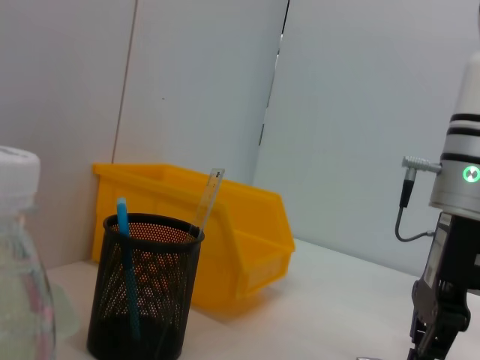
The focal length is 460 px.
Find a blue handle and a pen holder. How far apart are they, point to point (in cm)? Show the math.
Blue handle: at (122, 215), depth ~ 34.8 cm
Pen holder: at (143, 286), depth ~ 34.3 cm
Offset across the image ~ 5.6 cm
Depth offset = 34.8 - 34.3 = 0.5 cm
Distance = sqrt(offset across the image**2 + depth offset**2) = sqrt(5.6**2 + 0.5**2) = 5.6 cm
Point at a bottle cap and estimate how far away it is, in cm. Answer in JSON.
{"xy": [16, 174], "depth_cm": 14.5}
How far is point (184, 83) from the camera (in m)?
0.650
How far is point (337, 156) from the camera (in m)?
0.845
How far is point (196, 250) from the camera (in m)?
0.361
